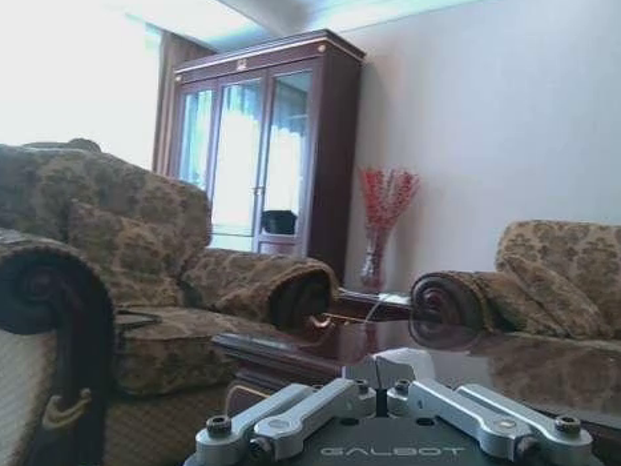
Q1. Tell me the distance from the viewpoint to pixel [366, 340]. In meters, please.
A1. 1.16 m

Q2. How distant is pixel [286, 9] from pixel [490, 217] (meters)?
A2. 2.23 m

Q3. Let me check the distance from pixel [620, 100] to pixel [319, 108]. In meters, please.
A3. 1.65 m

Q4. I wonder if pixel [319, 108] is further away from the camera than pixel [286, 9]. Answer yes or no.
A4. no

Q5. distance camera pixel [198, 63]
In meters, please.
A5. 3.96 m

